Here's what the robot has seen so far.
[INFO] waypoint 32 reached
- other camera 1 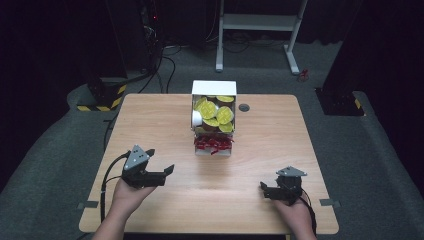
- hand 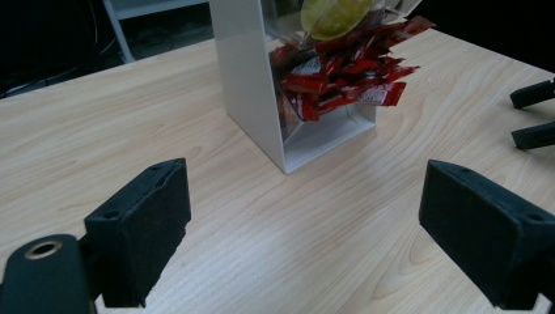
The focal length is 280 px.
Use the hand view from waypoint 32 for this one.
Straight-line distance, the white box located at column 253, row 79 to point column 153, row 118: 162 mm.
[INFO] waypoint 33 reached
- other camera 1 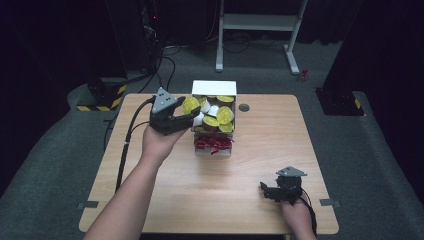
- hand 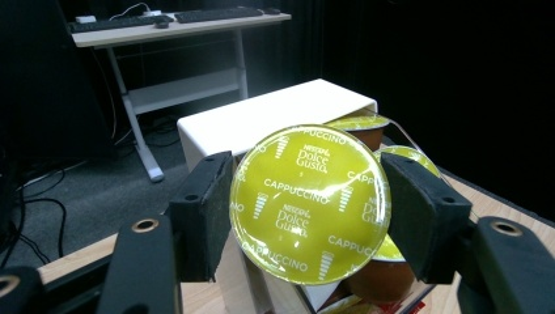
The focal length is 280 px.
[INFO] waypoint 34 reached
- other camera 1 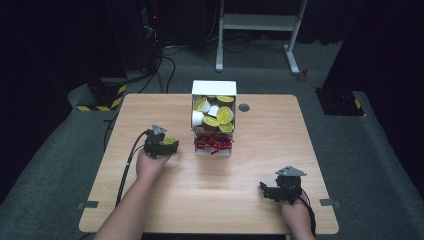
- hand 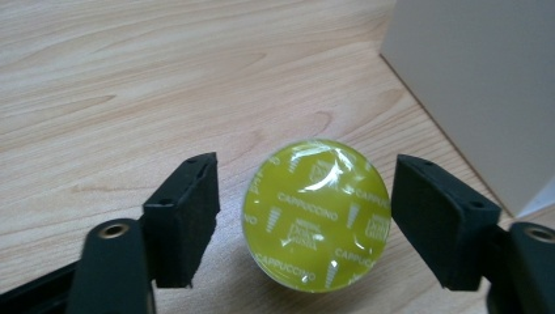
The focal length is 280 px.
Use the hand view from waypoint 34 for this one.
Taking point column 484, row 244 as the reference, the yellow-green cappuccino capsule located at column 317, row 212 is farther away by 28 mm.
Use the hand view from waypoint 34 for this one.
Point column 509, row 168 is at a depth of 127 mm.
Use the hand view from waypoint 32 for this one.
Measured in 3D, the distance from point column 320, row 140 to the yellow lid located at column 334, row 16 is 154 mm.
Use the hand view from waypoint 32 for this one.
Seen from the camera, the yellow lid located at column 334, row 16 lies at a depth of 189 mm.
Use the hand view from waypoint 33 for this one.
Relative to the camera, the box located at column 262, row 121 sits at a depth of 196 mm.
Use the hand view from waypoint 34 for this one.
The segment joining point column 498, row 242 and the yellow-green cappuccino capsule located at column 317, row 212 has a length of 48 mm.
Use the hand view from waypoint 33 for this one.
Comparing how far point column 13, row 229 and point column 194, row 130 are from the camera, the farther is point column 13, row 229.
